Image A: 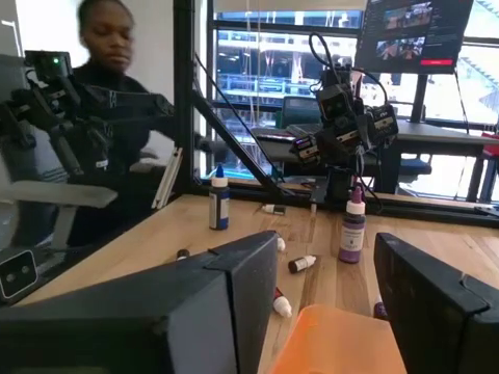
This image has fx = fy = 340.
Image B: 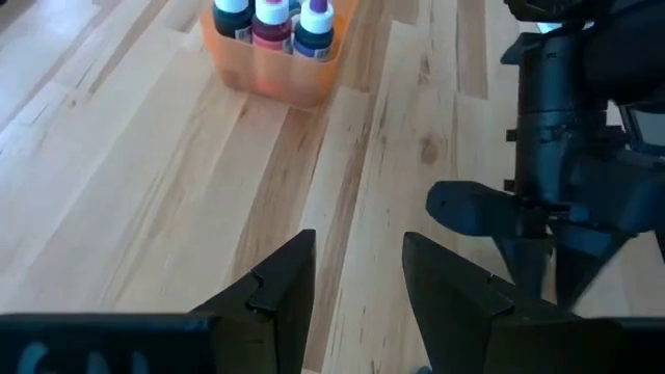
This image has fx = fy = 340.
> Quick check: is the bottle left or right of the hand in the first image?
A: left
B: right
B
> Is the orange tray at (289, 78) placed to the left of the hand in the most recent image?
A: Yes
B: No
A
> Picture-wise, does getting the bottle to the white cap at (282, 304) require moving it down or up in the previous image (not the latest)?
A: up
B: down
B
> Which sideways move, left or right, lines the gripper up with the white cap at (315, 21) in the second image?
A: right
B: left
B
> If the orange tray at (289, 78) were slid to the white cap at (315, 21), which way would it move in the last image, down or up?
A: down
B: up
B
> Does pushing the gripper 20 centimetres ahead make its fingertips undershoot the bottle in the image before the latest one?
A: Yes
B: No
A
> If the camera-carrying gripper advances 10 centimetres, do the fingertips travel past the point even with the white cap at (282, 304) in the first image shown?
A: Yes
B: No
B
